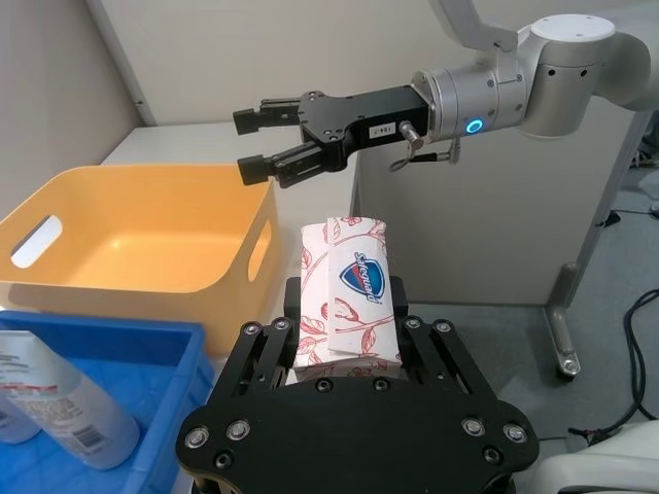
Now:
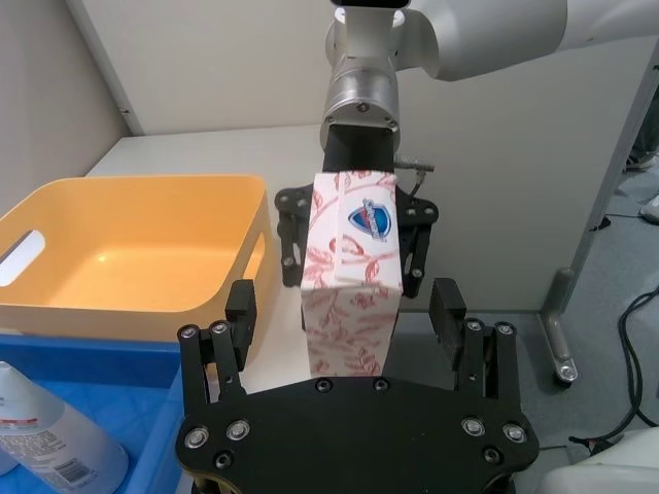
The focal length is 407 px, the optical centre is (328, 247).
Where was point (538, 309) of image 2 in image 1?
[543, 303]
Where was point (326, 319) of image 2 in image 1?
moved
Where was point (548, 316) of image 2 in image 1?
[552, 310]
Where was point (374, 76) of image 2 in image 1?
moved
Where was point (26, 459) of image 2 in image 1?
[46, 424]
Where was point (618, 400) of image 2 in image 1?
[620, 395]
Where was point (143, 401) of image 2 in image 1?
[153, 378]
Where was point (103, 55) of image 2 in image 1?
[117, 46]
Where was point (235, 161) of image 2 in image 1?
[244, 151]
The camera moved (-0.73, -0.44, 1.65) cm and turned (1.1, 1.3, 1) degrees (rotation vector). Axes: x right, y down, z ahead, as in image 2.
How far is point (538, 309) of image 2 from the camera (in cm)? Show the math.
Same point in image 1: (543, 303)
Lens distortion: small
Corrected for the turn = (543, 303) rotated by (-1.1, -1.3, -1) degrees = (533, 307)
Parallax in x = 533 - 538 = -5 px, too small to triangulate
Depth ~ 113.6 cm
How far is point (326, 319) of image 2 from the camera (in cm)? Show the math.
Same point in image 1: it moved, so can't triangulate
Depth ~ 15.2 cm
